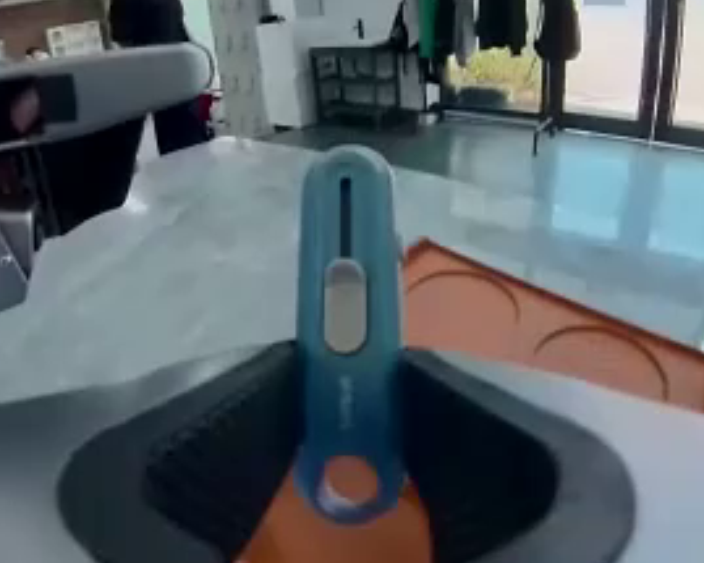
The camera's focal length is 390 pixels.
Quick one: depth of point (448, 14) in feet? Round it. Looks like 7ft.
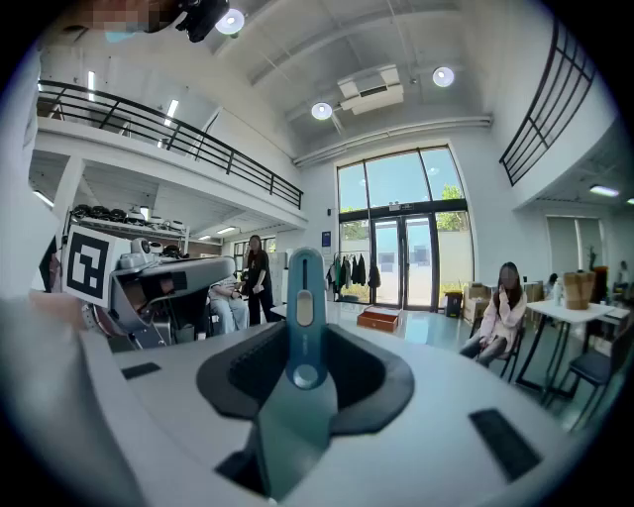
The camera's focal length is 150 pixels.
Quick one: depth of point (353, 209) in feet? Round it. Looks like 14ft.
